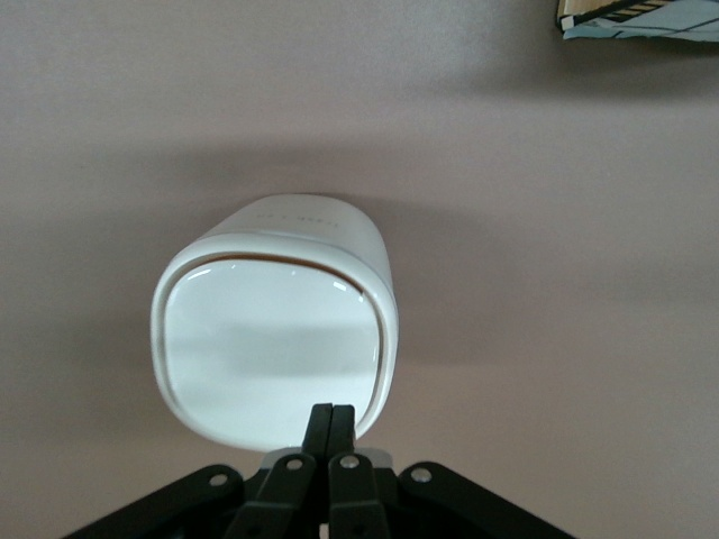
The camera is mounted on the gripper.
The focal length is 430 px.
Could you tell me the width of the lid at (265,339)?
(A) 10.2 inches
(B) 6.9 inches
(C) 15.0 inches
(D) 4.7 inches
(D) 4.7 inches
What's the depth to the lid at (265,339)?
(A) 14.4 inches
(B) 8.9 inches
(B) 8.9 inches
